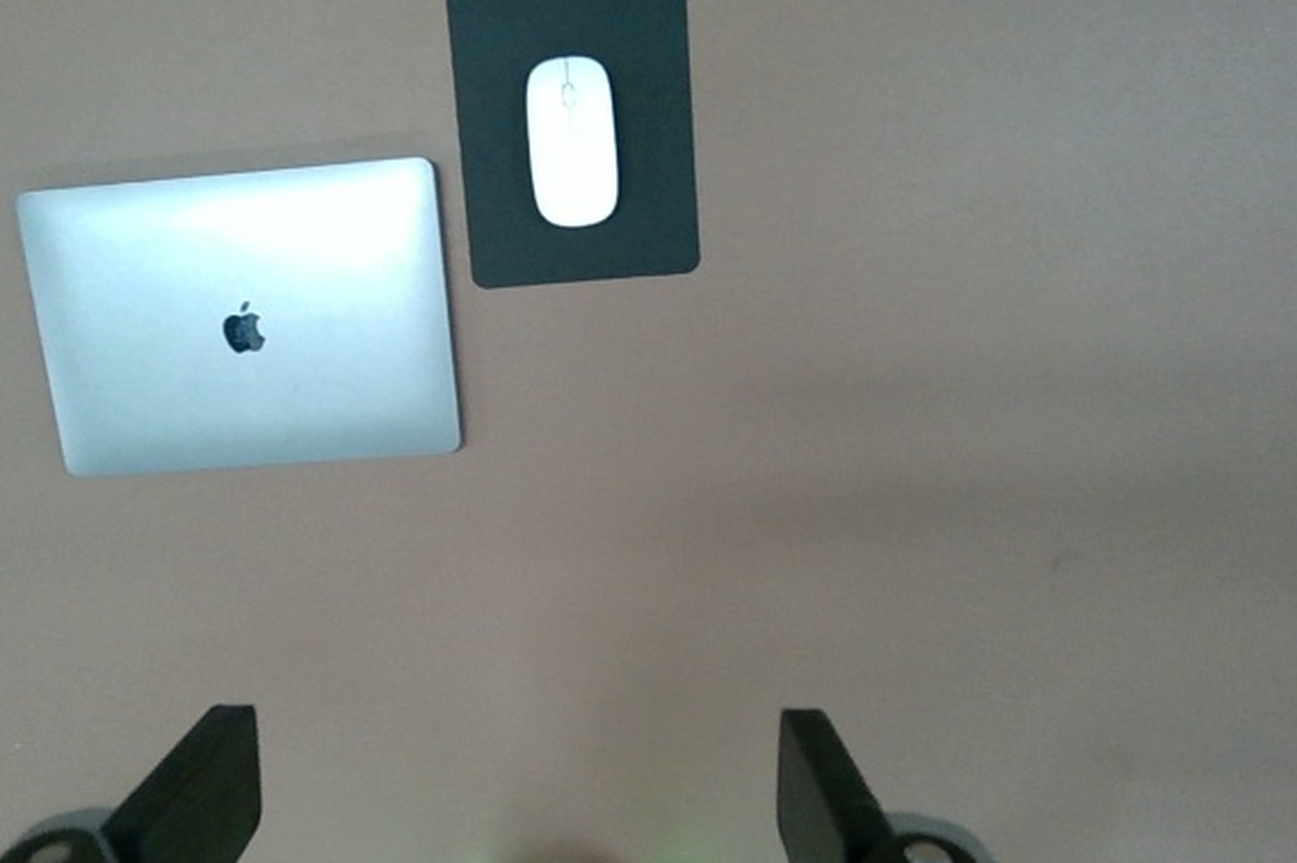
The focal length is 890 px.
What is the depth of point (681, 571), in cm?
67.9
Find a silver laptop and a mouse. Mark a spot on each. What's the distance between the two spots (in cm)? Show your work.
Silver laptop: at (254, 318), depth ≈ 64.1 cm
Mouse: at (569, 90), depth ≈ 59.7 cm
Difference across the image ≈ 27.3 cm
Depth difference = 64.1 - 59.7 = 4.4 cm
Straight-line distance = √(difference across the image² + depth difference²) = √(27.3² + 4.4²) = 27.7 cm
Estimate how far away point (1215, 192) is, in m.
0.62
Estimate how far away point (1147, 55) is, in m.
0.60
